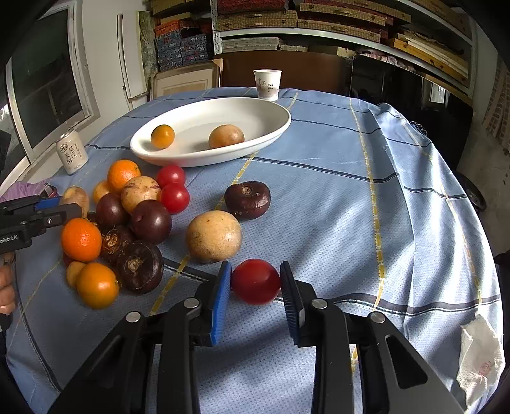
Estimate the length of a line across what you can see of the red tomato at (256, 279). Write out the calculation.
Real size ≈ 3.1 cm
Edge pixels: (256, 258), (256, 305)
Size in pixels = 305 - 258 = 47 px
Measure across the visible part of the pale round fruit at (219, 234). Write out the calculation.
Real size ≈ 4.3 cm
Edge pixels: (186, 243), (241, 229)
Size in pixels = √((241 - 186)² + (243 - 229)²) = 57 px
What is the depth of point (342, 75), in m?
0.897
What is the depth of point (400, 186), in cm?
18.1
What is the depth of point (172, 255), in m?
0.155
